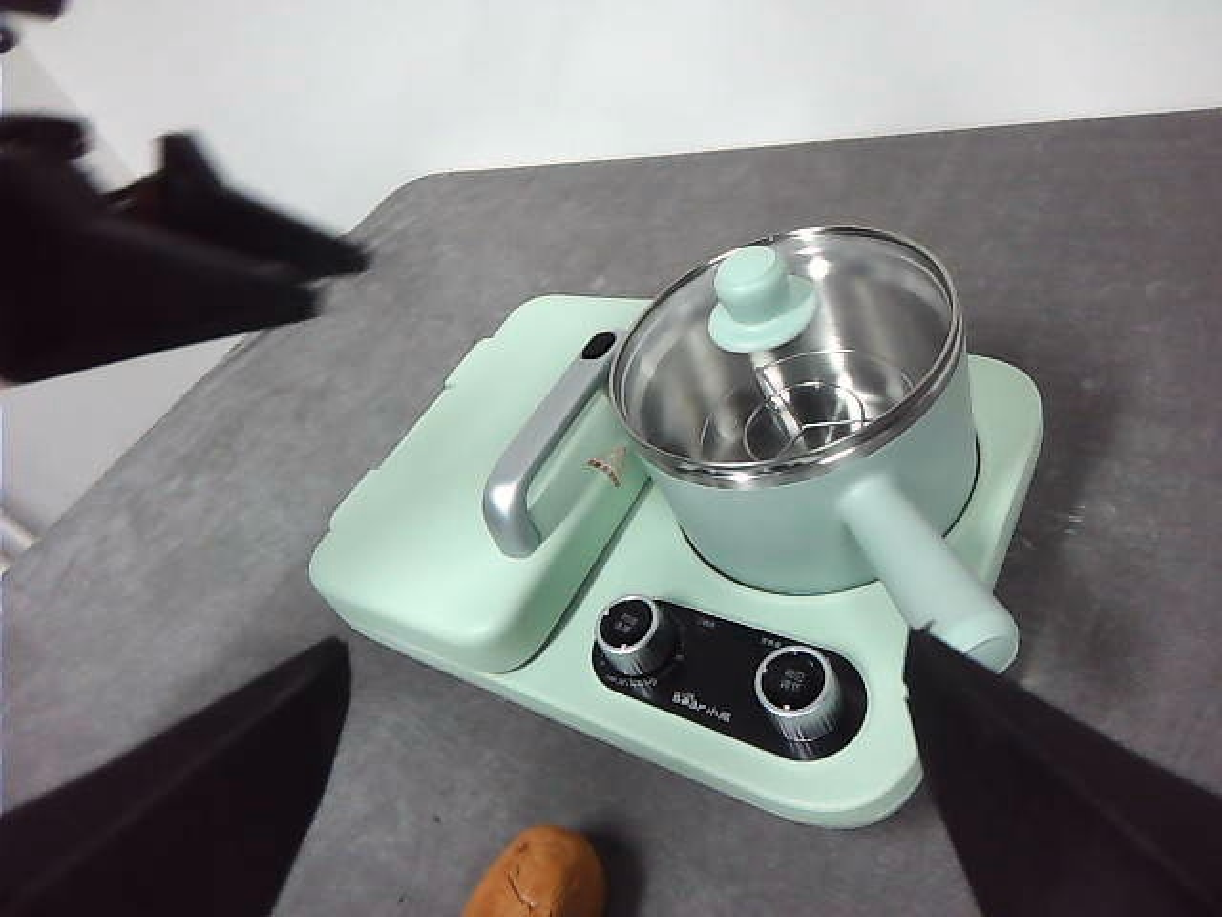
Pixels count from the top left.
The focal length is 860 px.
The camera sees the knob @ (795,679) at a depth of 35 cm.
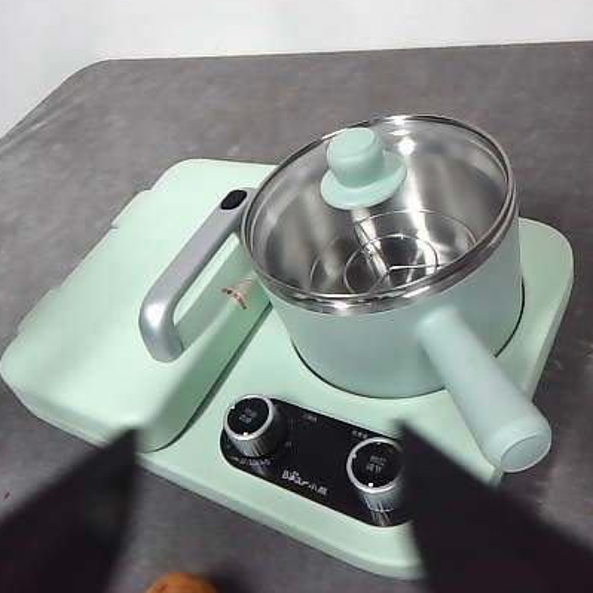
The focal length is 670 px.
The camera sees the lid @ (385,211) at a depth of 39 cm.
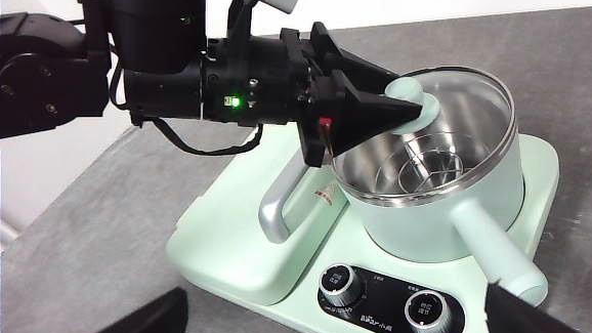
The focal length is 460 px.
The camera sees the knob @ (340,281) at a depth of 40 cm.
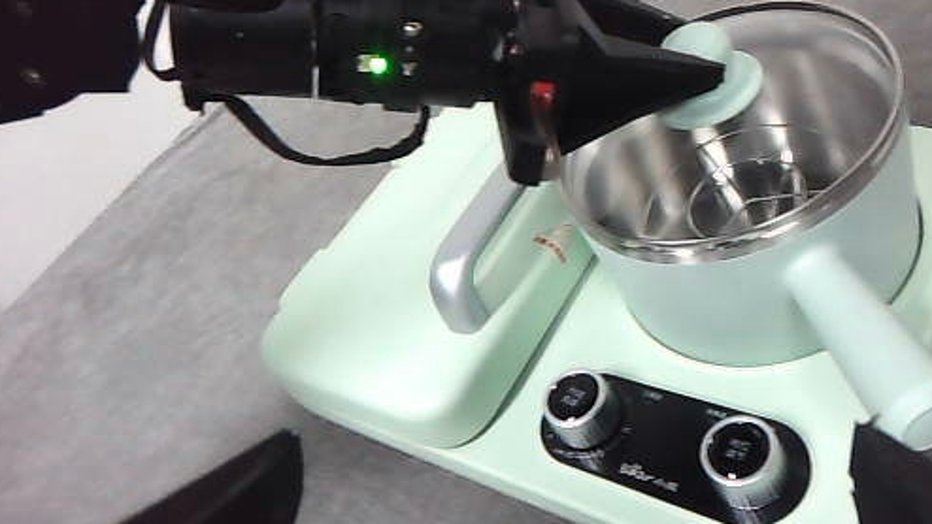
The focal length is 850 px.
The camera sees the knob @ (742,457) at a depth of 35 cm.
